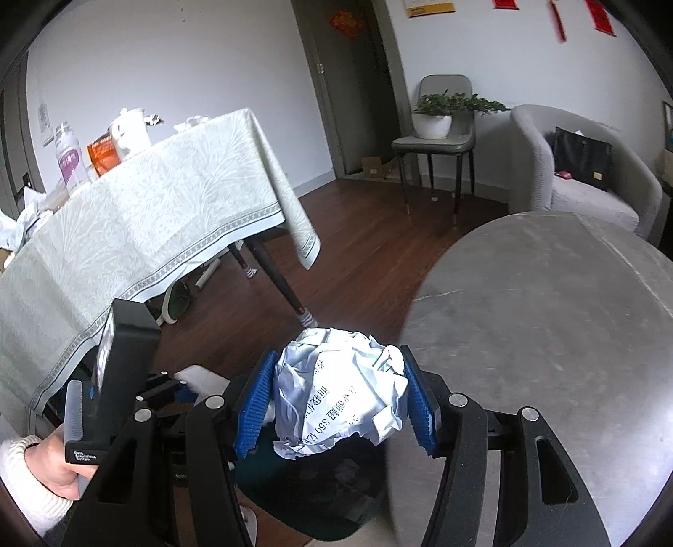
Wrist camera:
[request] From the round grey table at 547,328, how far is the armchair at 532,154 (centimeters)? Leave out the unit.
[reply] 80.3
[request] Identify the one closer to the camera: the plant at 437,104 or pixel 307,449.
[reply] pixel 307,449
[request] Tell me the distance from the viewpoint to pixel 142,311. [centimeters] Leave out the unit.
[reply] 13.9
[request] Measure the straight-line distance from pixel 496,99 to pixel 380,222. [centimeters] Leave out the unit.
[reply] 105.5
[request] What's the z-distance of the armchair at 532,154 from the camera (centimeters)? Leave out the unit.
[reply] 58.3
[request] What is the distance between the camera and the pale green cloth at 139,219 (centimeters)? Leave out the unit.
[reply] 38.2
